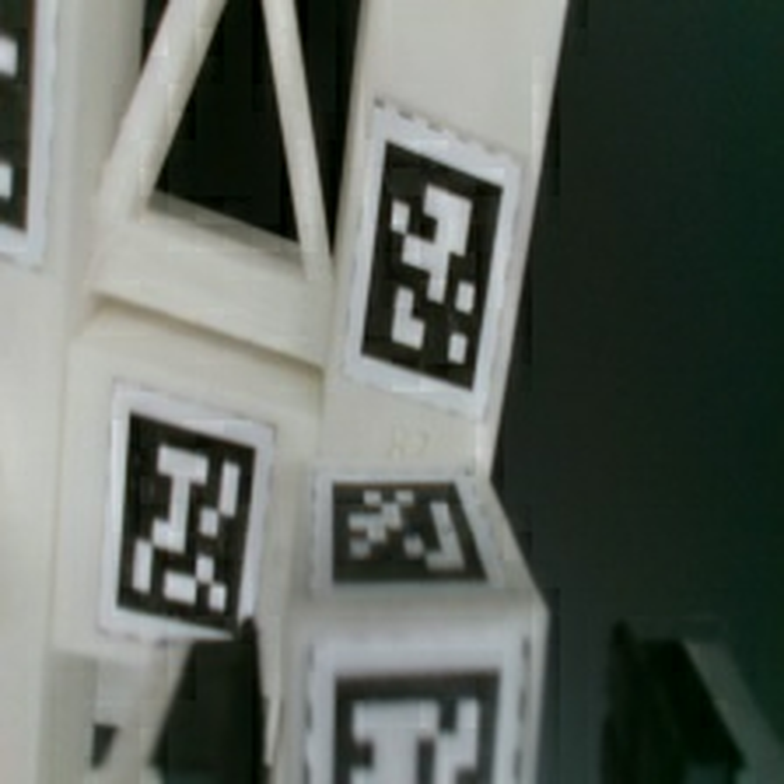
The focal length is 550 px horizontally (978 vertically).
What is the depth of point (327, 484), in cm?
8.0
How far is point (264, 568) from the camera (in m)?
0.096
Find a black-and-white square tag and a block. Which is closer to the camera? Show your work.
Black-and-white square tag: pixel (190, 491), depth ≈ 9.2 cm
Block: pixel (418, 624), depth ≈ 6.6 cm
Comparison: 6.6 < 9.2
Closer to the camera: block
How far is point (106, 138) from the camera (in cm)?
9.2
